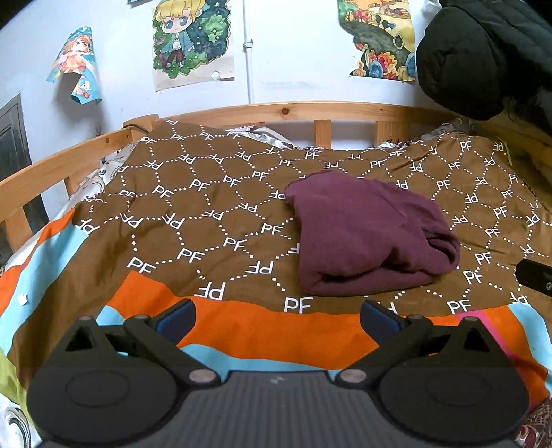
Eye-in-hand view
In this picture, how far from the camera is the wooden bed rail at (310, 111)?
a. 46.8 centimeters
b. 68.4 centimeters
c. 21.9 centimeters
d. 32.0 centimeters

b. 68.4 centimeters

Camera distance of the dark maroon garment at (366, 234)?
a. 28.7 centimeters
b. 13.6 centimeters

a. 28.7 centimeters

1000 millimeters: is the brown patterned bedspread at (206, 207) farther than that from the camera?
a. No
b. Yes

a. No

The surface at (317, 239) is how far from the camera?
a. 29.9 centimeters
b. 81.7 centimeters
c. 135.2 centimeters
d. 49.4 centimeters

a. 29.9 centimeters

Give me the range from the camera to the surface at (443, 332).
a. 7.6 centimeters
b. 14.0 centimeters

a. 7.6 centimeters

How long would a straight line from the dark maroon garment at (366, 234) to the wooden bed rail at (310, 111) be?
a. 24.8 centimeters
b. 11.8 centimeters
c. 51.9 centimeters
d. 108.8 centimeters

c. 51.9 centimeters

